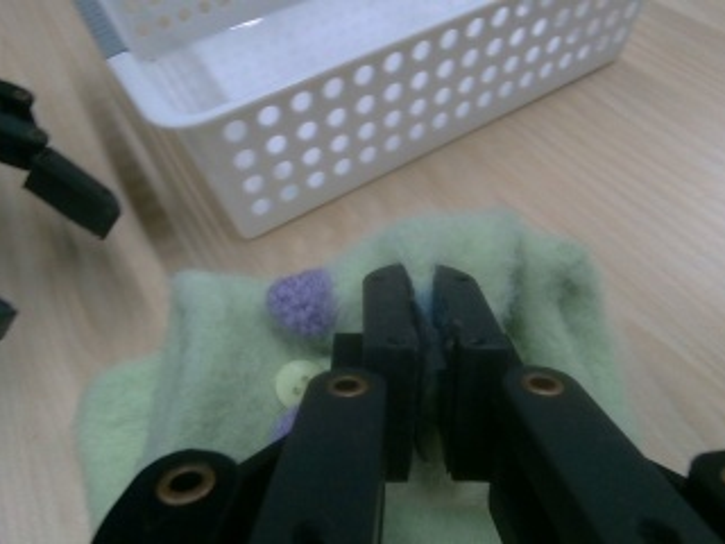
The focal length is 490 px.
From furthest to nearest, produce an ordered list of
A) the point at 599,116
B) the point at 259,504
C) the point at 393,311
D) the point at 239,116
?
the point at 599,116, the point at 239,116, the point at 393,311, the point at 259,504

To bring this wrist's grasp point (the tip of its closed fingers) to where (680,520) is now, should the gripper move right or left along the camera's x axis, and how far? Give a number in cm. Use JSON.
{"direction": "right", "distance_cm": 2.2}

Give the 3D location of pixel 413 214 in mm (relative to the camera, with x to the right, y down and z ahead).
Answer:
(26, -30, 254)

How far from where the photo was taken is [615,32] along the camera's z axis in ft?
0.936

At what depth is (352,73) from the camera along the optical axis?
20.0cm

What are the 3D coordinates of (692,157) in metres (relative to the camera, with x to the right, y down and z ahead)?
(0.179, -0.062, 0.264)

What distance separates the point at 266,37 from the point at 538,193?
226 millimetres

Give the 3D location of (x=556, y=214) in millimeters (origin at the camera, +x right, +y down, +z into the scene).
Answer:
(98, -29, 248)

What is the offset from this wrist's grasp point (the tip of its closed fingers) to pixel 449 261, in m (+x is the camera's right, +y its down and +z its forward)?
(0.014, -0.011, 0.023)

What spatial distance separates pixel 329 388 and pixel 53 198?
7.97 inches

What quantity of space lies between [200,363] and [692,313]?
0.674ft

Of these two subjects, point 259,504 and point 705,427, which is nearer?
point 259,504

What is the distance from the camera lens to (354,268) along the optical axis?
0.145 metres

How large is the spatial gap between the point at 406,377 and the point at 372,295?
0.080 feet

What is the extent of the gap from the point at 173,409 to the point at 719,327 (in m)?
0.219

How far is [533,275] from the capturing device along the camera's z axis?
140mm

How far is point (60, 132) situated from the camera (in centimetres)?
30.8

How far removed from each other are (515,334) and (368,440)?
3.32 inches

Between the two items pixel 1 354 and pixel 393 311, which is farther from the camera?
pixel 1 354

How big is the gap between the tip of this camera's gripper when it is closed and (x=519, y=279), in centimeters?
4.4

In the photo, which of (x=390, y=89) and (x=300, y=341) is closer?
(x=300, y=341)

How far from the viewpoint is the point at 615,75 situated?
11.97 inches

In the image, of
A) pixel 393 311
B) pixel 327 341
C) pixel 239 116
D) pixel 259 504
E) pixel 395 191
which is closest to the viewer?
pixel 259 504

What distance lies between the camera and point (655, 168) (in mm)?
261

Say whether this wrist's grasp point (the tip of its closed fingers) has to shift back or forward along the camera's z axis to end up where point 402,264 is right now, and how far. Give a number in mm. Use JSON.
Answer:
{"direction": "forward", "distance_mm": 21}

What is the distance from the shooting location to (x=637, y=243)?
236 millimetres

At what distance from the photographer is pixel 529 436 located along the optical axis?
0.206ft
